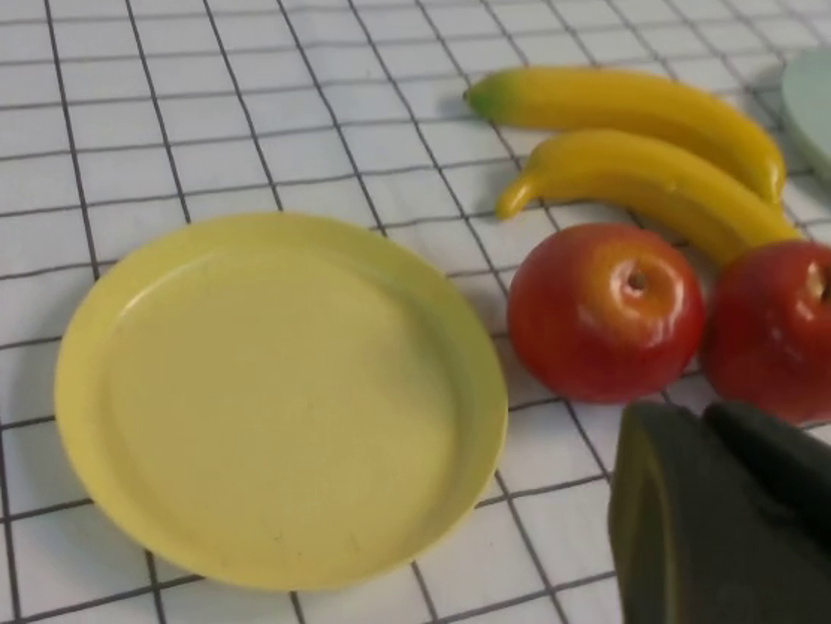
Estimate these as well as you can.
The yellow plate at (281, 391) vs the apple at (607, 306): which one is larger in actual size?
yellow plate
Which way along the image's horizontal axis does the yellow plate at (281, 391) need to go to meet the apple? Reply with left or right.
right
